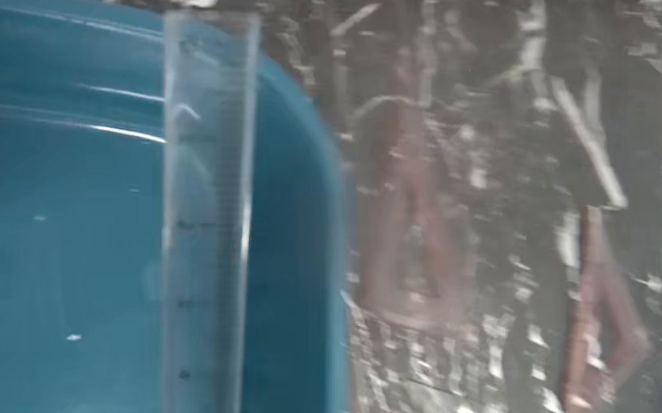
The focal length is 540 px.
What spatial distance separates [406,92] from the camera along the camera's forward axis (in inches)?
10.96

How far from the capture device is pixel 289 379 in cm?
18.0

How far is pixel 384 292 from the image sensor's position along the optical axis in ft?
0.860

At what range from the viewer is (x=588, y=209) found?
342 mm

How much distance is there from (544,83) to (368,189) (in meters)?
0.129

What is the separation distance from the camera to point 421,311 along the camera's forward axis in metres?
0.273

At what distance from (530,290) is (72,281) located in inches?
9.19

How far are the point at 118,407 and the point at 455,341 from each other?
166 mm

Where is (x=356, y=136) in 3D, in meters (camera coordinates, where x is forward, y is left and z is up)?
(0.261, -0.009, 0.030)

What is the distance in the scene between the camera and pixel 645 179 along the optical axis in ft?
1.217

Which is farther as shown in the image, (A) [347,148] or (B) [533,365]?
(B) [533,365]

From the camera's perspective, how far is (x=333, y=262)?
0.169 metres

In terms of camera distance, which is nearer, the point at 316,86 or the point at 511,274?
the point at 316,86

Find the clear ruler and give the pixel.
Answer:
(210, 260)

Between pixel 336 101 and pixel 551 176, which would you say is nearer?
pixel 336 101

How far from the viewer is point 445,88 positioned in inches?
11.50

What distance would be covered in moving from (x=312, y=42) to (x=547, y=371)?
20.2 cm

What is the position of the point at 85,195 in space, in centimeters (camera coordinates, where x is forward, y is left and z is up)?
(18.6, 9.1, 0.4)
